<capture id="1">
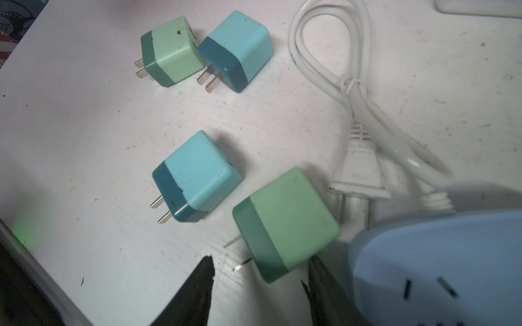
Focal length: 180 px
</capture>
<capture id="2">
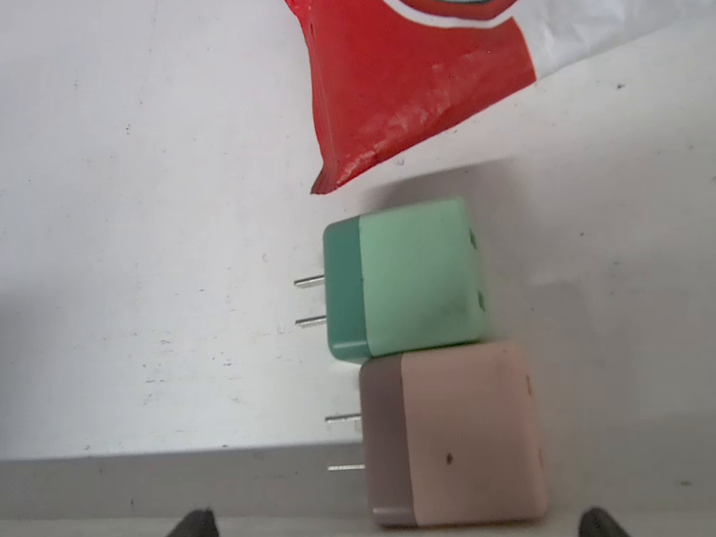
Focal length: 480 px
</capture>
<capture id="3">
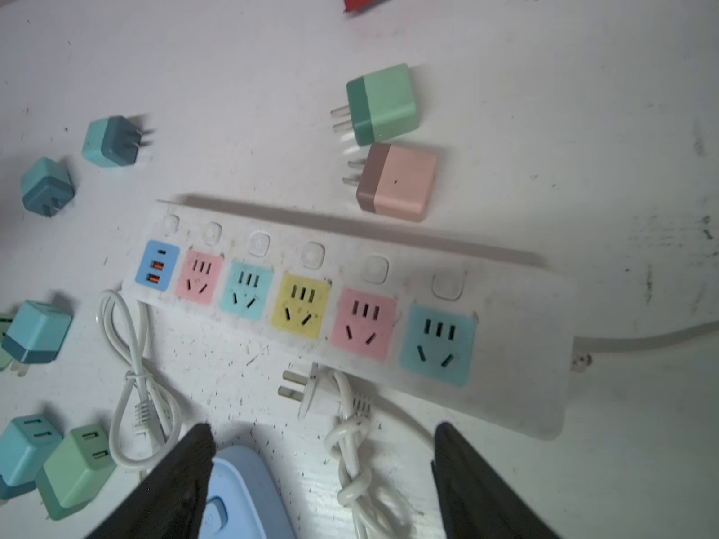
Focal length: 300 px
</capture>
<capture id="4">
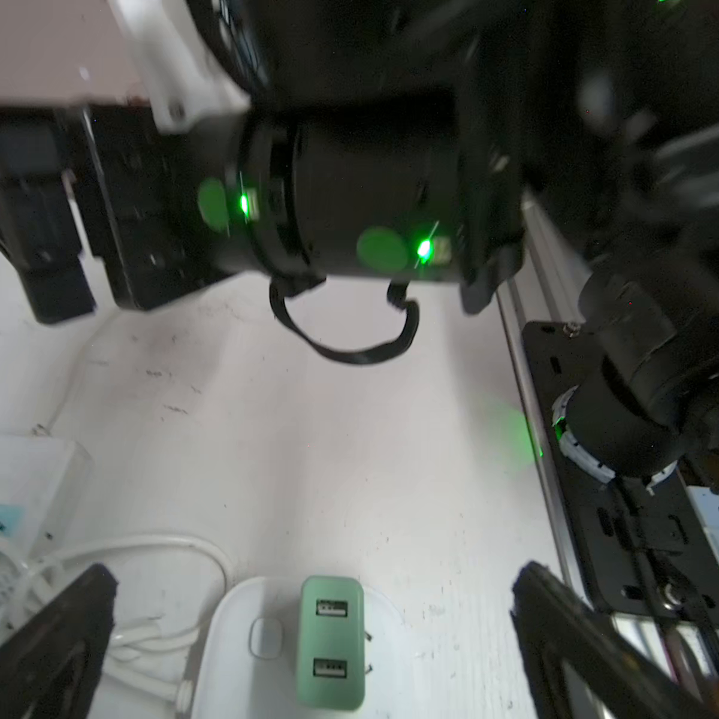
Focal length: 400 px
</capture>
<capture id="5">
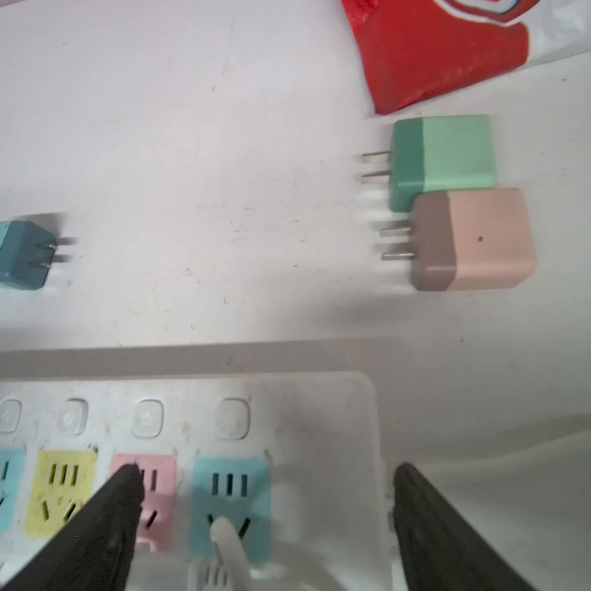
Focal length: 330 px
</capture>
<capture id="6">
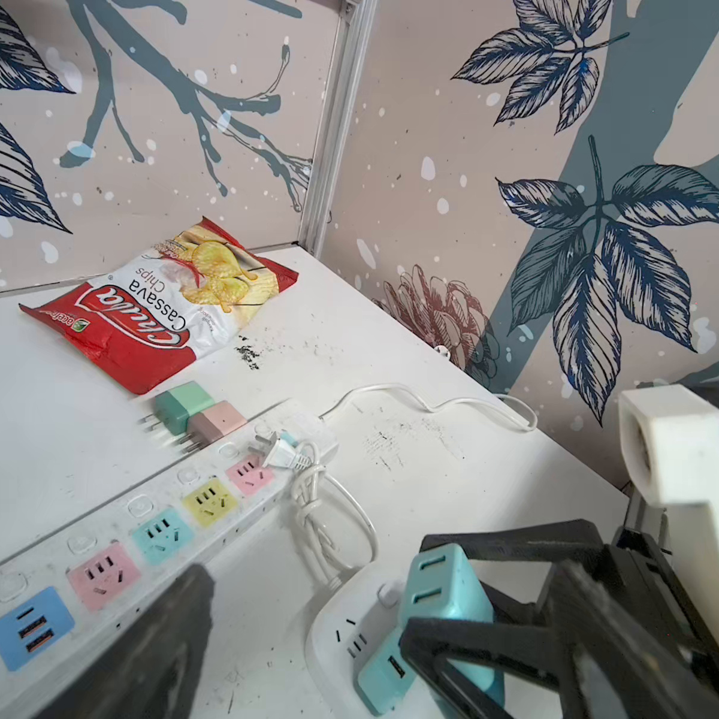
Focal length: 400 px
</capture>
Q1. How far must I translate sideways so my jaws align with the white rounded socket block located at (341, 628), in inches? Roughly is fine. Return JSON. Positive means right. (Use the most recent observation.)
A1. {"right_in": -1}

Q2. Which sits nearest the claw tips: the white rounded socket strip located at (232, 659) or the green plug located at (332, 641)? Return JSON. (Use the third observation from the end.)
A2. {"result": "green plug"}

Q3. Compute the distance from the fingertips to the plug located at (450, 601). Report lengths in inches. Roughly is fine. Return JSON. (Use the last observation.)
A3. {"result_in": 3}

